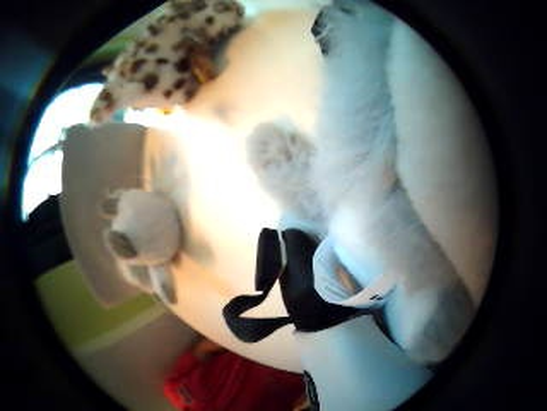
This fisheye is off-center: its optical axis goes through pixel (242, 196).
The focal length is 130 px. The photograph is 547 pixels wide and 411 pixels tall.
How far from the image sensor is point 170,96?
7.0 centimetres

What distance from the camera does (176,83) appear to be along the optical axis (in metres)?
0.062

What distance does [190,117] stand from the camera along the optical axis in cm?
8.8

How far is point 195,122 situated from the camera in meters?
0.085

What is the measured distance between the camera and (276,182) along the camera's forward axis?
0.059 m

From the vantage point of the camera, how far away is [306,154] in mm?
50

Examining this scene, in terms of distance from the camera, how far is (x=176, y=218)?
11.2cm

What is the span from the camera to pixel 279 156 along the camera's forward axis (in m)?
0.056

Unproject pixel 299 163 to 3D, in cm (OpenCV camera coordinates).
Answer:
(2.4, -1.4, 5.2)

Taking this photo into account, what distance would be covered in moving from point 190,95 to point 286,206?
10.5 cm

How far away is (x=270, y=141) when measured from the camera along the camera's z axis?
5.7 cm

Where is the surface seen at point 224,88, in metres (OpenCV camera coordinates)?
(-0.011, -0.067, 0.067)

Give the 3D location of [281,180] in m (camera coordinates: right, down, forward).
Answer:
(0.017, -0.007, 0.058)
